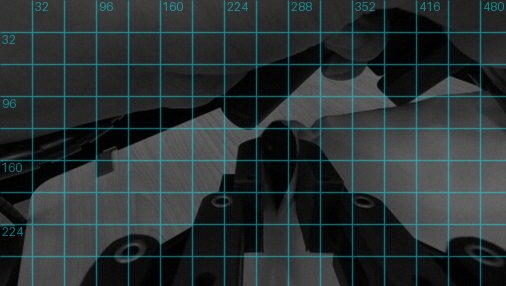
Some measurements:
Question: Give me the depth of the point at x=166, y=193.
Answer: 299 mm

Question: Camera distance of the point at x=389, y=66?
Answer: 85 mm

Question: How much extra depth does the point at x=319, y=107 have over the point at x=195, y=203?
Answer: 99 mm

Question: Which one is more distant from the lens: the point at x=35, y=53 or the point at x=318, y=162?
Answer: the point at x=318, y=162

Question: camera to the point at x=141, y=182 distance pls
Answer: 317 mm

